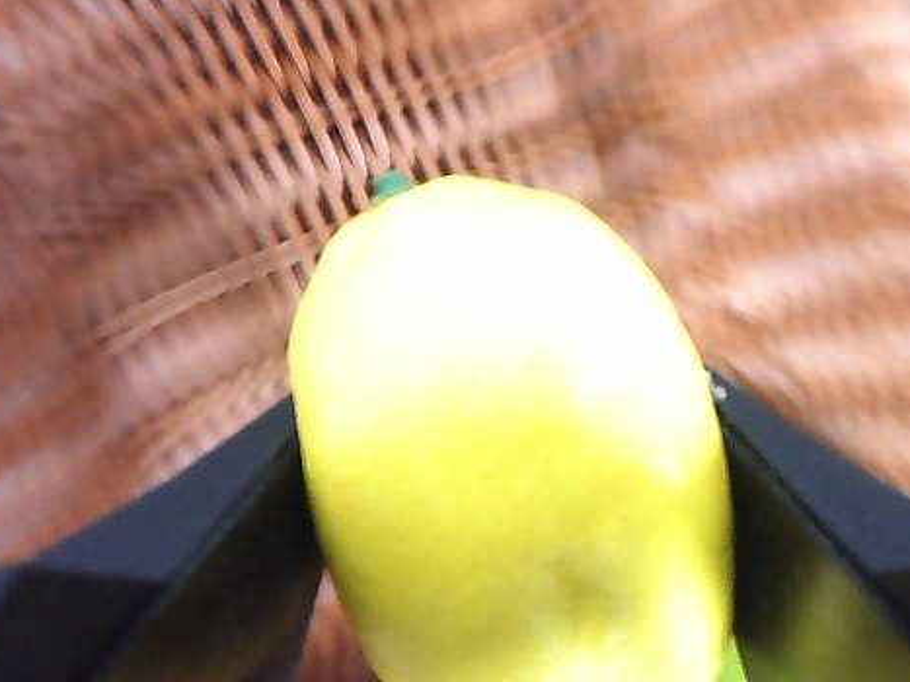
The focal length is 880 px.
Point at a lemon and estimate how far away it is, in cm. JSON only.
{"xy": [509, 429], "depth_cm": 8.5}
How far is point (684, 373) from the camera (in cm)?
9.6
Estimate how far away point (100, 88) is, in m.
0.185
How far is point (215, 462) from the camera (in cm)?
9.9
